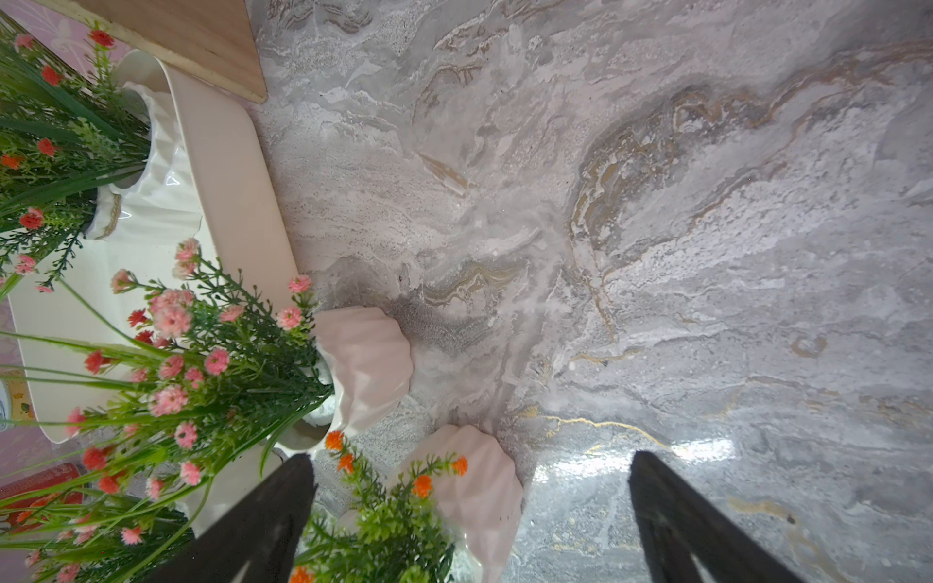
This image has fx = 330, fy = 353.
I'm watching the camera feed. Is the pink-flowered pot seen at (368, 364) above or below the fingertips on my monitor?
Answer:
above
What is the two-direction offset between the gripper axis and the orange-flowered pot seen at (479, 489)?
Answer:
right by 0.6 cm and down by 10.3 cm
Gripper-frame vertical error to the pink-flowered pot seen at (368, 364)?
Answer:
down by 5.5 cm
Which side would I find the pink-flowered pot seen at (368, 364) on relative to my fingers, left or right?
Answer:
left
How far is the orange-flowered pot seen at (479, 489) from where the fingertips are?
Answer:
12.1 cm
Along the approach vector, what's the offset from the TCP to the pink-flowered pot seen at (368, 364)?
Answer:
11.3 cm
